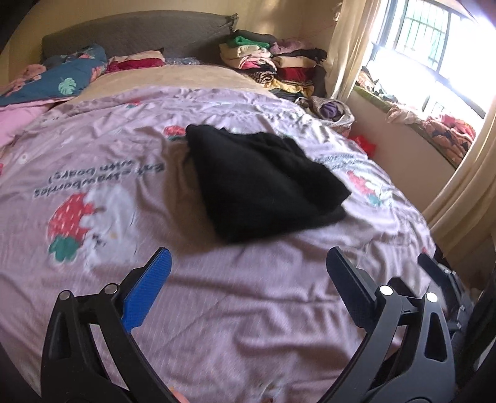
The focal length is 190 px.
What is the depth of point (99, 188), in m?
0.23
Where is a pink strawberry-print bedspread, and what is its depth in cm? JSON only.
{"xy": [123, 148], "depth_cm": 30.3}
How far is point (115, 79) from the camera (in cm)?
78.1
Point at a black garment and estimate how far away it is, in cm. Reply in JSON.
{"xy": [263, 183], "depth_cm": 22.7}
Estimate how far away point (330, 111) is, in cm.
138.4
